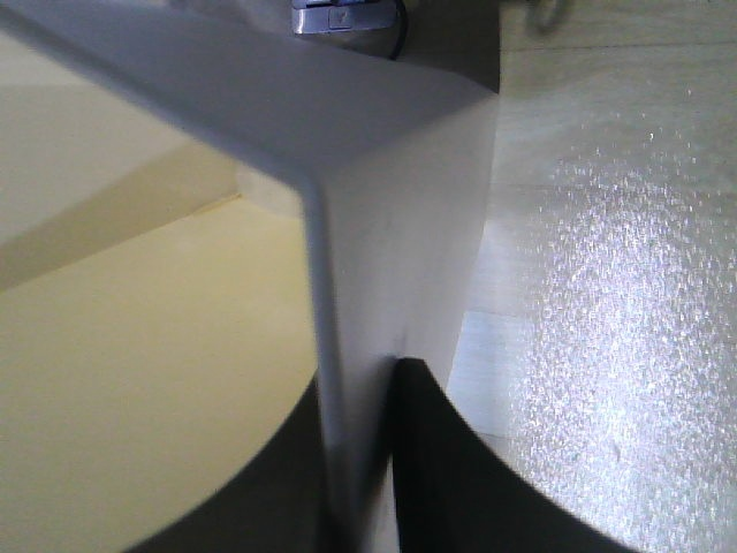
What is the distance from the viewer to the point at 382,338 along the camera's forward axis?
0.317ft

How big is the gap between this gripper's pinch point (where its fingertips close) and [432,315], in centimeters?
4.1

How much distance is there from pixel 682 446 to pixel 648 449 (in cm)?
2.9

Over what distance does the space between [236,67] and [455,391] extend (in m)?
0.558

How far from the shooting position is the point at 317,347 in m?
0.073

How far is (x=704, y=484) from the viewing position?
53.5 cm

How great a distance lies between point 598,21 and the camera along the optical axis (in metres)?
0.543

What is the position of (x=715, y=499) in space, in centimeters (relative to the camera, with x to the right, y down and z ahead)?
(32.1, 22.5, 53.2)

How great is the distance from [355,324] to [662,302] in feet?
1.770

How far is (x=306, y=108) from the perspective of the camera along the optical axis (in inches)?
3.46

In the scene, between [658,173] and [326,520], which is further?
[658,173]

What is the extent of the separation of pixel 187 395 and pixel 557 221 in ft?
1.346

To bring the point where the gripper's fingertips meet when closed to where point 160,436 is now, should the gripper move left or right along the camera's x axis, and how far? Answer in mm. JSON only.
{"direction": "left", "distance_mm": 92}

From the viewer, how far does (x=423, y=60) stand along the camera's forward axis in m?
0.561

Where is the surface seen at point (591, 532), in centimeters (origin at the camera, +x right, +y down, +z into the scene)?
(2.6, 3.2, 6.7)

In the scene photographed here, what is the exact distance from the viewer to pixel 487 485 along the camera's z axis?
0.073 m

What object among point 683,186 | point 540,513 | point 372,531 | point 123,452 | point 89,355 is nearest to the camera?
point 540,513

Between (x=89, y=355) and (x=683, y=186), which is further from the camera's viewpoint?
(x=683, y=186)

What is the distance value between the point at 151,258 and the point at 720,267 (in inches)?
19.22

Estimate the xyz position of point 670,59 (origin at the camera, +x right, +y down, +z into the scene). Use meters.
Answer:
(0.274, -0.180, 0.525)

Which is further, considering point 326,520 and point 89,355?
point 89,355

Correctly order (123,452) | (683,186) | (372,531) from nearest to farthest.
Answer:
1. (372,531)
2. (123,452)
3. (683,186)

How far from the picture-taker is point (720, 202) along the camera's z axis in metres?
0.518

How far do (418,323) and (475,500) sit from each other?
0.210 feet

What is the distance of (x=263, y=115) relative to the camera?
0.078m

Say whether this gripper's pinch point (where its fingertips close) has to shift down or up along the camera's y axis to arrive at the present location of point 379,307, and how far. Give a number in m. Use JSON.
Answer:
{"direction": "up", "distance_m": 0.022}

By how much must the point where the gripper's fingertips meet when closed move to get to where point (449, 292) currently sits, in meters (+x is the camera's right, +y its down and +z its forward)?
(0.027, -0.018, 0.075)
